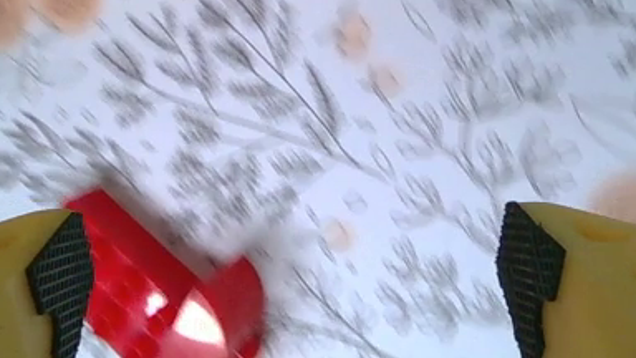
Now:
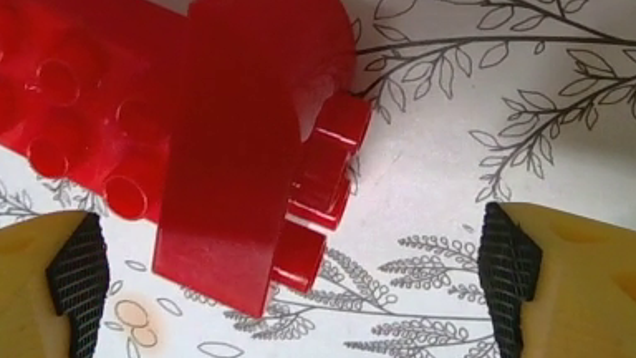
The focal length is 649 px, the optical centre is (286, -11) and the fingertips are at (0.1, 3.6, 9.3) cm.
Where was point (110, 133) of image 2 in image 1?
[135, 323]
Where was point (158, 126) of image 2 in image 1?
[159, 326]
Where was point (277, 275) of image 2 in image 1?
out of view
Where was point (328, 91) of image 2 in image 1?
[245, 333]
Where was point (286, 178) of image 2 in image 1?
out of view
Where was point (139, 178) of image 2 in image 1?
[143, 352]
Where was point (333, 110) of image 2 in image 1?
[245, 344]
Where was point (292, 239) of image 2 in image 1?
out of view
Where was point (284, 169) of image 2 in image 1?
out of view
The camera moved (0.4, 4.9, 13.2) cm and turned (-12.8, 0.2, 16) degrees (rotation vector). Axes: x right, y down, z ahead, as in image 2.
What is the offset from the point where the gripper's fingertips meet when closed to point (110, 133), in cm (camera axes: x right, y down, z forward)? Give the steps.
Match in image 1: (135, 323)
Lens distortion: small
Without the rotation = (135, 323) rotated by (12.8, -0.2, -16) degrees = (216, 183)
Parallax in x = 216 − 110 = 106 px
Pixels from centre = 216 − 286 = -70 px
Depth = (focal length × move right − pixels from centre × move ahead) / parallax = (649 × 0.4 − (-70) × 13.2) / 106 = (259.6 − (-924)) / 106 = 1183.6 / 106 = 11.2 cm
Right of the camera = (x − centre x) × depth / focal length = (110 − 286) × 11.2 / 649 = -3.0 cm
Down from the camera = (y − centre y) × depth / focal length = (133 − (-11)) × 11.2 / 649 = 2.5 cm
Offset = (right, down, depth) − fingertips = (-3.0, 2.5, 11.2) − (0.1, 3.6, 9.3) = (-3.1, -1.1, 1.9) cm
Would the fingertips close on that exact spot? no
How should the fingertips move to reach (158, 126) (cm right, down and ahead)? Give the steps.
Match in image 1: (159, 326)
Lens distortion: small
Without the rotation = (159, 326) rotated by (12.8, -0.2, -16) degrees = (238, 180)
Parallax in x = 238 − 158 = 80 px
Pixels from centre = 238 − 286 = -48 px
Depth = (focal length × move right − pixels from centre × move ahead) / parallax = (649 × 0.4 − (-48) × 13.2) / 80 = (259.6 − (-633.6)) / 80 = 893.2 / 80 = 11.2 cm
Right of the camera = (x − centre x) × depth / focal length = (158 − 286) × 11.2 / 649 = -2.2 cm
Down from the camera = (y − centre y) × depth / focal length = (126 − (-11)) × 11.2 / 649 = 2.4 cm
Offset = (right, down, depth) − fingertips = (-2.2, 2.4, 11.2) − (0.1, 3.6, 9.3) = (-2.3, -1.2, 1.9) cm
Would the fingertips close on that exact spot? no
